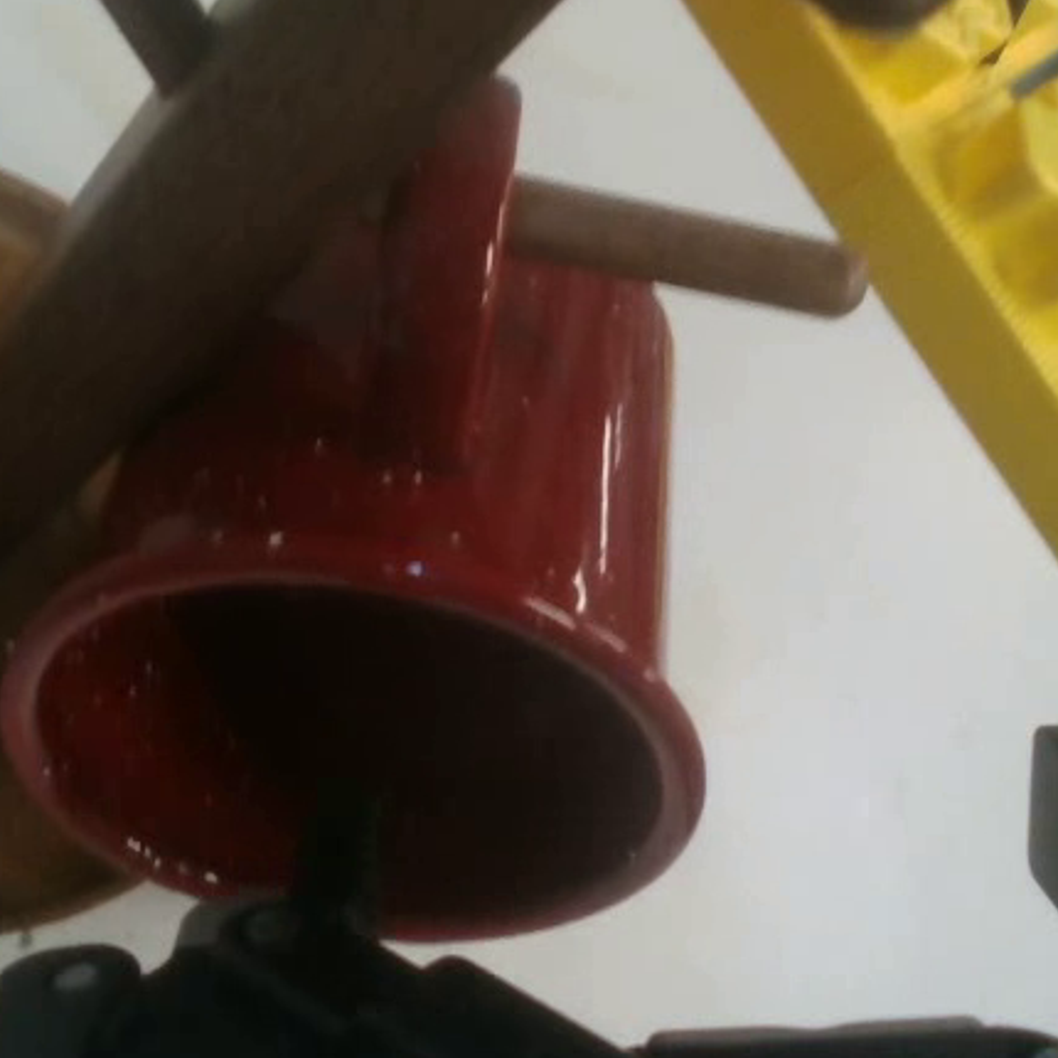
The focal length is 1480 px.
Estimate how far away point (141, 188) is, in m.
0.18
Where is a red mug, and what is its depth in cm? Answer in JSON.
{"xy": [382, 576], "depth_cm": 17.8}
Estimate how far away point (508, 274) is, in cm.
21.4
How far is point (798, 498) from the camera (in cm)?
43.9
